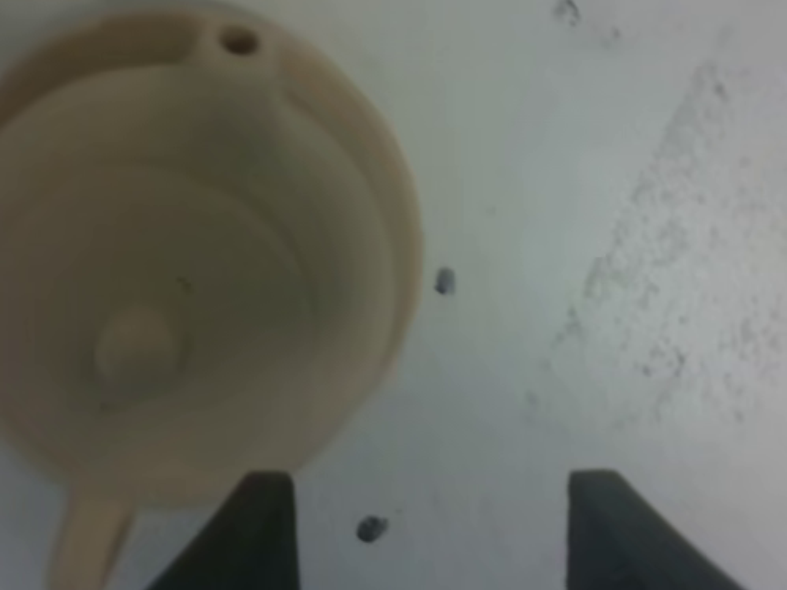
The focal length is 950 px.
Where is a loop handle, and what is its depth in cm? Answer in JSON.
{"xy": [85, 556], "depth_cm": 19.1}
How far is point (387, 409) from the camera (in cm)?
23.9
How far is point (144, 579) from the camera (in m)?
0.25
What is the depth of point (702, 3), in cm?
21.9
